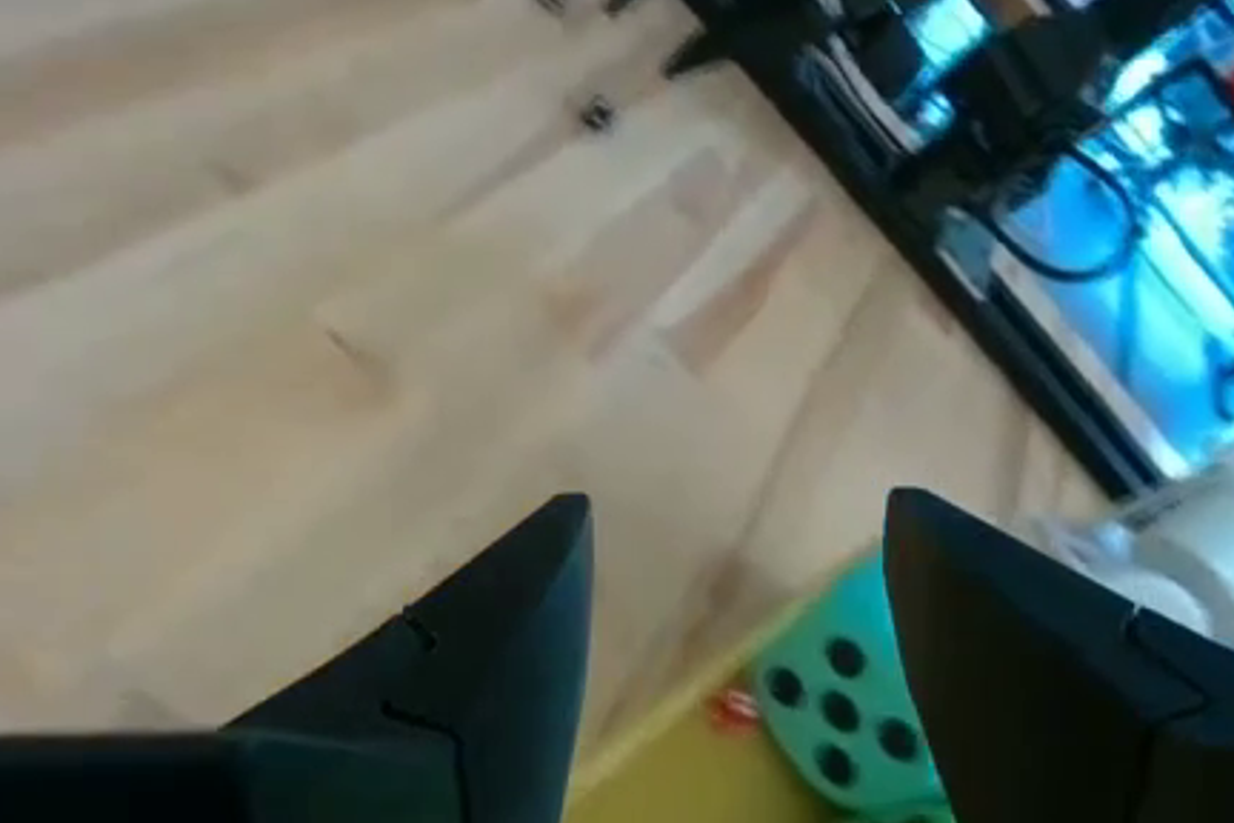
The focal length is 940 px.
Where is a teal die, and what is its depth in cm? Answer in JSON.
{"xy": [832, 692], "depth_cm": 33.7}
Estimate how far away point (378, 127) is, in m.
0.394
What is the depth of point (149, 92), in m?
0.328
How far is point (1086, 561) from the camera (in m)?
0.596
